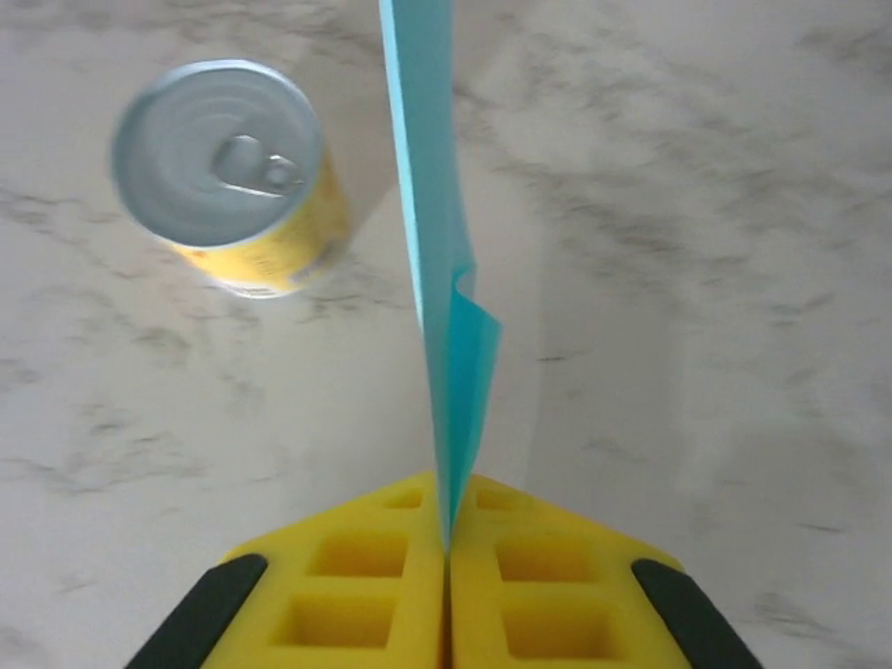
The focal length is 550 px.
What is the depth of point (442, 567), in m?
0.061
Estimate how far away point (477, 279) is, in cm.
24.7
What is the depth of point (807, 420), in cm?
23.1
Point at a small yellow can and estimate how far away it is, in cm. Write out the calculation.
Location: (220, 160)
Edges: (180, 251), (301, 92)
Size in the image = sqrt((301 - 180)^2 + (251 - 92)^2) = 200 px
True size ≈ 7.2 cm
Depth = focal length * true size / size in the image = 550 * 7.2 / 200 = 19.8 cm
